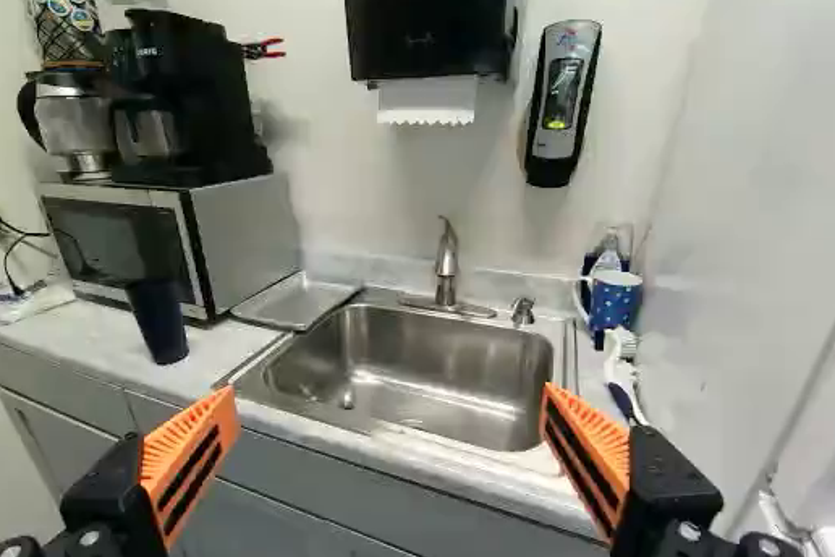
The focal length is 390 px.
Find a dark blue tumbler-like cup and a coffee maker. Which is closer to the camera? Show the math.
Dark blue tumbler-like cup: at (154, 319), depth ≈ 70.9 cm
Coffee maker: at (185, 99), depth ≈ 80.8 cm
Comparison: 70.9 < 80.8
Answer: dark blue tumbler-like cup
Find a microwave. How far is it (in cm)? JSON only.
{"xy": [178, 235], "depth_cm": 79.0}
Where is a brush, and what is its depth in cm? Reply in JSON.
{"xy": [623, 369], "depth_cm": 68.7}
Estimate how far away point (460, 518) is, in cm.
54.1
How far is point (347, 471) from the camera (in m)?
0.594
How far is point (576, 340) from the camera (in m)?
0.806
